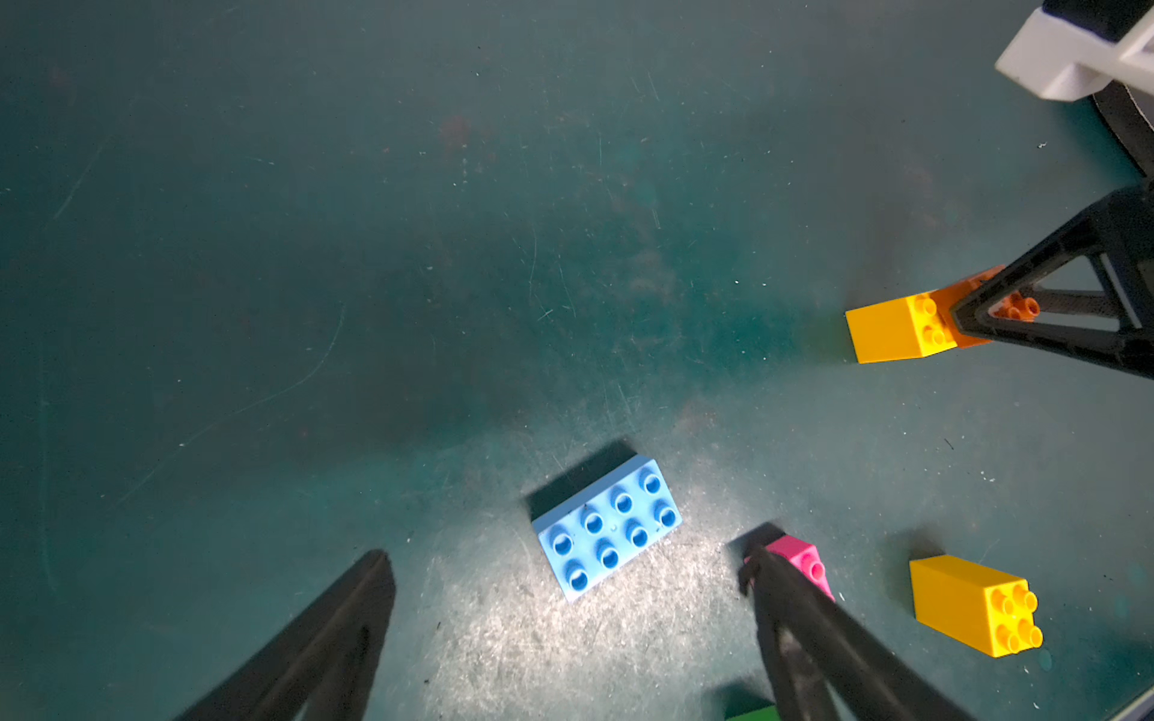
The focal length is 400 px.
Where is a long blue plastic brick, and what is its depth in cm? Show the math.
Pixel: (622, 514)
Edge pixels: (550, 562), (667, 488)
Span in the image = sqrt((667 - 550)**2 + (562 - 488)**2) = 138 px
True span ~ 6.0 cm
Depth = focal length * true span / span in the image = 400 * 6.0 / 138 = 17.4 cm
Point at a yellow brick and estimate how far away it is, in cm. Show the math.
Pixel: (971, 602)
Edge pixels: (963, 642), (987, 568)
Span in the image = sqrt((987 - 963)**2 + (642 - 568)**2) = 78 px
True span ~ 3.9 cm
Depth = focal length * true span / span in the image = 400 * 3.9 / 78 = 20.0 cm
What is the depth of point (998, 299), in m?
0.188
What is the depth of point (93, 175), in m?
0.164
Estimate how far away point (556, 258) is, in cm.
20.7
